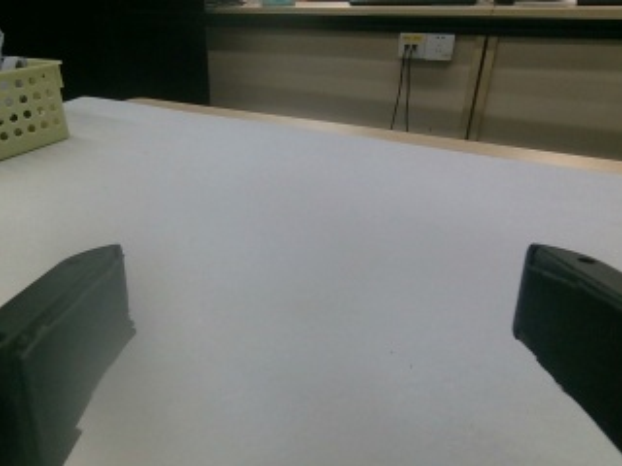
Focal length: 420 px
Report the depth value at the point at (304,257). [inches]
10
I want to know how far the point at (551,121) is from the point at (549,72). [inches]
6
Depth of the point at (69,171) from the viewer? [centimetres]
38
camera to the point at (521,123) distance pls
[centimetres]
138
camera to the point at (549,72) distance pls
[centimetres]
129
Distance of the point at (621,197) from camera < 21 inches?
Yes
